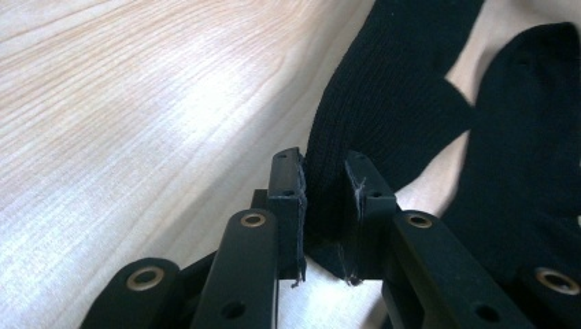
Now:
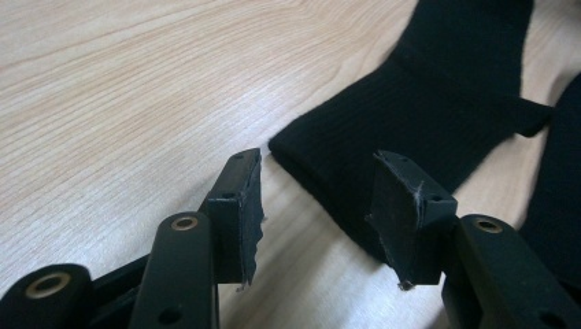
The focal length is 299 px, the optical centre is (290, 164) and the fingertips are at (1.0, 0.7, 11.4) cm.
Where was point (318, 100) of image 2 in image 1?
[266, 95]
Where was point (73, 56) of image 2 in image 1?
out of view
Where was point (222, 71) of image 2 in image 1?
[162, 71]
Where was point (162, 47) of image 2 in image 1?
[90, 47]
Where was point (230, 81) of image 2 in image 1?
[172, 82]
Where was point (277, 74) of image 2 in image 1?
[221, 70]
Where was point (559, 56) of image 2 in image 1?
[484, 33]
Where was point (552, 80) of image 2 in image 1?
[478, 56]
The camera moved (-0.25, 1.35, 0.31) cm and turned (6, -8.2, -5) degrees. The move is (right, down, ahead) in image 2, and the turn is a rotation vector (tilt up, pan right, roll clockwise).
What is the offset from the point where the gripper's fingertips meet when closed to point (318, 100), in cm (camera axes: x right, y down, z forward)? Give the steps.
In image 1: (266, 95)
Lens distortion: small
With the camera's turn undone = (266, 95) rotated by (-6, 8.2, 5) degrees = (314, 127)
Parallax in y = 127 - 100 = 27 px
Pixels from centre = 127 - 164 = -37 px
Depth = (focal length · move down - pixels from centre · move ahead) / parallax = (299 · 1.35 - (-37) · 0.31) / 27 = (403.65 - (-11.47)) / 27 = 415.12 / 27 = 15.4 cm
Right of the camera = (x - centre x) · depth / focal length = (318 - 290) · 15.4 / 299 = 1.4 cm
Down from the camera = (y - centre y) · depth / focal length = (100 - 164) · 15.4 / 299 = -3.3 cm
From the fingertips = (right, down, depth) - fingertips = (1.4, -3.3, 15.4) - (1.0, 0.7, 11.4) = (0.4, -4.0, 4.0) cm
Between the fingers? no
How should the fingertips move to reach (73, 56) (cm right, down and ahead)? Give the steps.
In image 1: out of view, so can't triangulate
Depth by eye ≈ 13.6 cm
Right of the camera ≈ -10.0 cm
Down from the camera ≈ -5.0 cm
From the fingertips = (right, down, depth) - fingertips = (-10.0, -5.0, 13.6) - (1.0, 0.7, 11.4) = (-11.0, -5.7, 2.2) cm
Between the fingers? no
